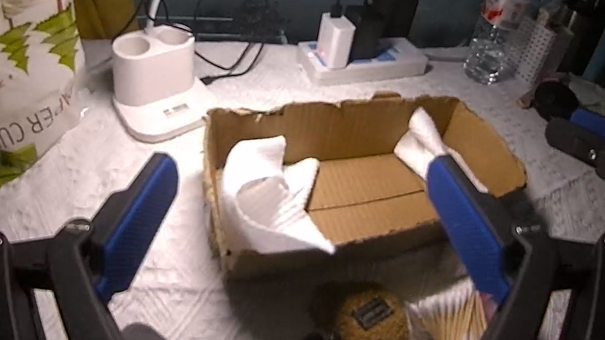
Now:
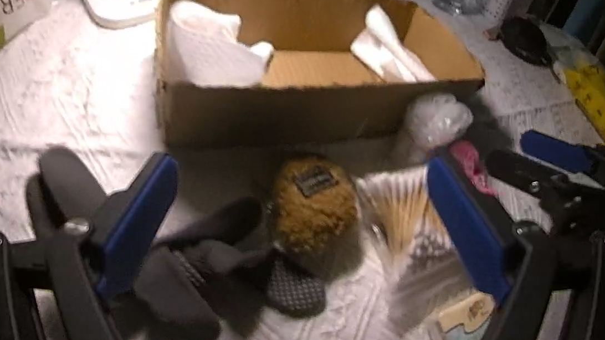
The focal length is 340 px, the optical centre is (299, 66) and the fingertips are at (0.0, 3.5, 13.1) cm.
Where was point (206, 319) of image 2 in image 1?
out of view
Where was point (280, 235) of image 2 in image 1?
out of view
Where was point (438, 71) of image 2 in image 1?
[479, 170]
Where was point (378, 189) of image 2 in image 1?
[428, 311]
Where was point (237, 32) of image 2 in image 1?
[282, 154]
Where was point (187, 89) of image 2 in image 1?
[250, 256]
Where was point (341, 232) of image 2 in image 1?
out of view
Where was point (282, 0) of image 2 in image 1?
[327, 117]
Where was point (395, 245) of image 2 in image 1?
out of view
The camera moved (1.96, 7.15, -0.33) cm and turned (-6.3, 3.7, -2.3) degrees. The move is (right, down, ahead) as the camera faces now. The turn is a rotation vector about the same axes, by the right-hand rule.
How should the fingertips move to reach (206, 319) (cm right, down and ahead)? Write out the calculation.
In image 1: out of view, so can't triangulate
Estimated depth: about 12.1 cm
Right of the camera: about -4.3 cm
Down from the camera: about 11.7 cm
From the fingertips = (right, down, depth) - fingertips = (-4.3, 11.7, 12.1) - (0.0, 3.5, 13.1) = (-4.3, 8.2, -1.0) cm
Would closing now pinch that exact spot? no
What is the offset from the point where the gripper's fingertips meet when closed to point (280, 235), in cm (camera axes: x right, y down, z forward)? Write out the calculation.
In image 1: out of view, so can't triangulate
Estimated depth: about 17.3 cm
Right of the camera: about -1.1 cm
Down from the camera: about 9.4 cm
From the fingertips = (right, down, depth) - fingertips = (-1.1, 9.4, 17.3) - (0.0, 3.5, 13.1) = (-1.1, 5.9, 4.2) cm
Would closing now pinch that exact spot? no
